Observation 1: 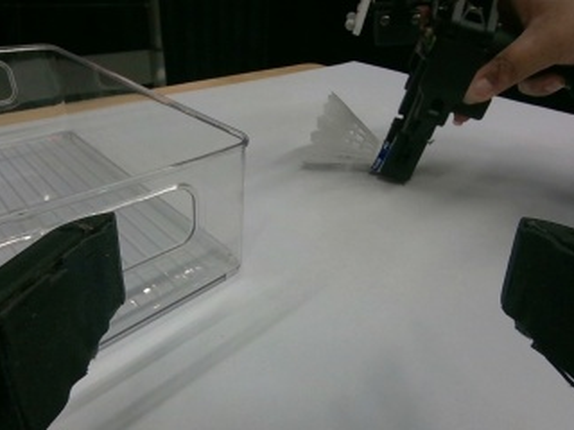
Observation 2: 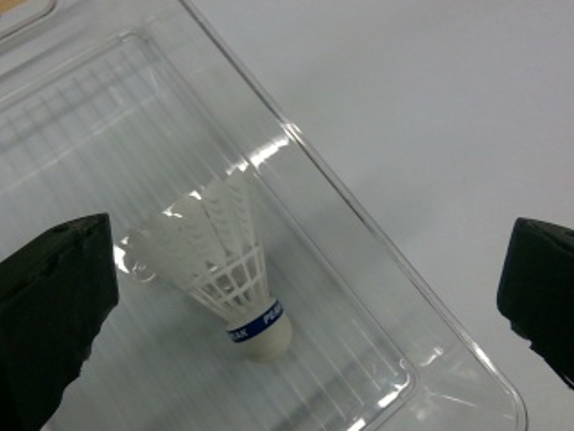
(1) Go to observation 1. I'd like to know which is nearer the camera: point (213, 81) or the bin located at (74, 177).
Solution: bin located at (74, 177)
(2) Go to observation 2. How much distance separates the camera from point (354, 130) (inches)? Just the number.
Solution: 8.7
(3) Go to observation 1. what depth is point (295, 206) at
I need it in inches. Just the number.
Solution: 11.2
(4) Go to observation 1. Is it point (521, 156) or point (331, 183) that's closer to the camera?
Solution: point (331, 183)
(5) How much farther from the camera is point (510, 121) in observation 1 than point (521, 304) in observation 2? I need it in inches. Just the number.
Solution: 16.0
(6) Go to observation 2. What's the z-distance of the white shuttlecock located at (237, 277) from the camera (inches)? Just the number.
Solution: 7.6
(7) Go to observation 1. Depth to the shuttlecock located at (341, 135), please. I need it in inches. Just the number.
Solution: 12.6
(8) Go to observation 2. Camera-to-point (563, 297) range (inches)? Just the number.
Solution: 2.9
